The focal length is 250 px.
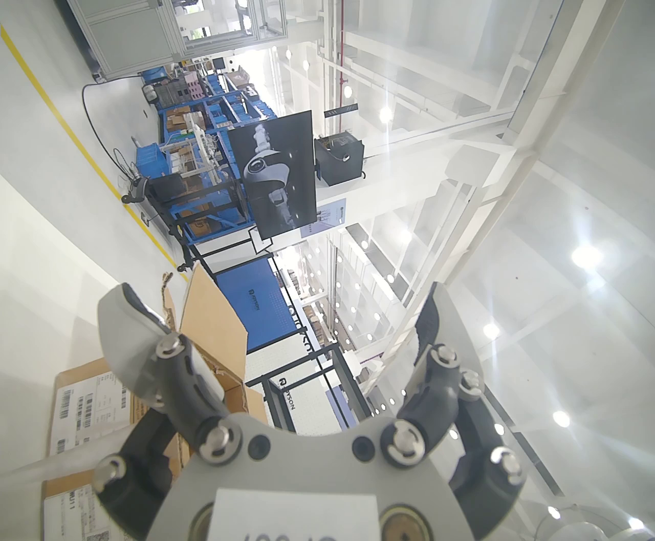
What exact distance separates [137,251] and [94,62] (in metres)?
2.034

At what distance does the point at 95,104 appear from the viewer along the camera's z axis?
1.966m

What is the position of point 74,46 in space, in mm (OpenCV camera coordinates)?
(-2029, -1944, 1791)

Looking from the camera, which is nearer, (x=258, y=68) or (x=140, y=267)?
(x=140, y=267)

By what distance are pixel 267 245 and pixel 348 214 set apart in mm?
1477

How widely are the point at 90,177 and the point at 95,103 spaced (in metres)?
0.988

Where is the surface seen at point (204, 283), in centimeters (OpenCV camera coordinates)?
(-17.7, 1.4, 39.7)

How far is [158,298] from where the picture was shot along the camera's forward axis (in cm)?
204.6

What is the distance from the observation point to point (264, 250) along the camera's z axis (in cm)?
355.9

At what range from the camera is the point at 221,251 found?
11.283 feet

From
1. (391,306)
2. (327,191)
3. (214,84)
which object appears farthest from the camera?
(391,306)

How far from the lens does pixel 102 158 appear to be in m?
1.854

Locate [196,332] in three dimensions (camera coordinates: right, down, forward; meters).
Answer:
(-0.170, 0.083, 0.355)

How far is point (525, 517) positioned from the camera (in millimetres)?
4579

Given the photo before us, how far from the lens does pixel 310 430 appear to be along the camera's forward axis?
2.746 m

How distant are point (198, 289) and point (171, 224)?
2634mm

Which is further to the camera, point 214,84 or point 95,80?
point 214,84

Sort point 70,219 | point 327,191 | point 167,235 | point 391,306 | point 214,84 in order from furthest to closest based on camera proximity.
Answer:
point 391,306, point 214,84, point 327,191, point 167,235, point 70,219

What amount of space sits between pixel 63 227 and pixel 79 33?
2235 mm

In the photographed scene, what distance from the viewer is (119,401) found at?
0.266 meters

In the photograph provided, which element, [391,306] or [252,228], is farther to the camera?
[391,306]

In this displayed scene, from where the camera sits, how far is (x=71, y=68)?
1.689 metres

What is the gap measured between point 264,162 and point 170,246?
4.611 ft
